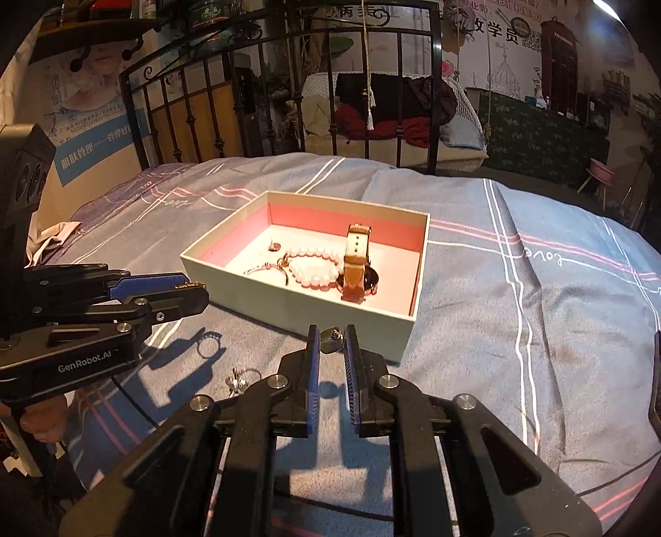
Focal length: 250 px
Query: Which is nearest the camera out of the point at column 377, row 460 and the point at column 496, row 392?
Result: The point at column 377, row 460
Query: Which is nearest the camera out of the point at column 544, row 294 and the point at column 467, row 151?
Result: The point at column 544, row 294
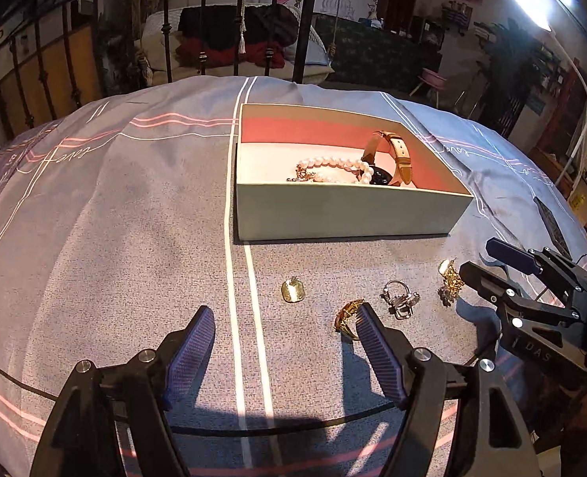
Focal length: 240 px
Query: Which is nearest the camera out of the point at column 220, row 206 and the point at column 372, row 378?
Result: The point at column 372, row 378
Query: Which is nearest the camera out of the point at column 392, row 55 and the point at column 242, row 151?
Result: The point at column 242, row 151
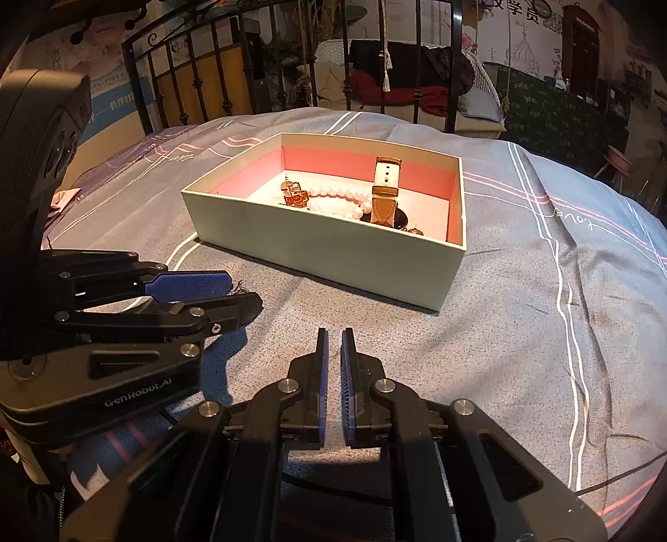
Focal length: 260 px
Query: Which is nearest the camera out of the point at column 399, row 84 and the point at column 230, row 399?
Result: The point at column 230, row 399
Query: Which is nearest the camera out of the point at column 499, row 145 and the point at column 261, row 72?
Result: The point at column 499, row 145
